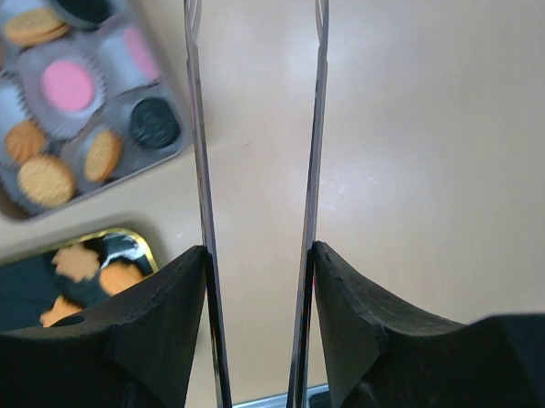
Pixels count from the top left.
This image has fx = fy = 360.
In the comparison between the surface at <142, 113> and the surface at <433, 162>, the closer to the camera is the surface at <142, 113>.
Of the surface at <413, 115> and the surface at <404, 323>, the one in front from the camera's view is the surface at <404, 323>.
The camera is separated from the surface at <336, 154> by 36.4cm.
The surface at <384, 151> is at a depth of 36.6cm.
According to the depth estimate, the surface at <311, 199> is 37.1cm from the camera.
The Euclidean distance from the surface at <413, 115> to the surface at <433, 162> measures 5.4cm.
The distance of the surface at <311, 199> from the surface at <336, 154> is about 5.2cm.
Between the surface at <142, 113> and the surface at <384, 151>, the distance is 23.5cm.
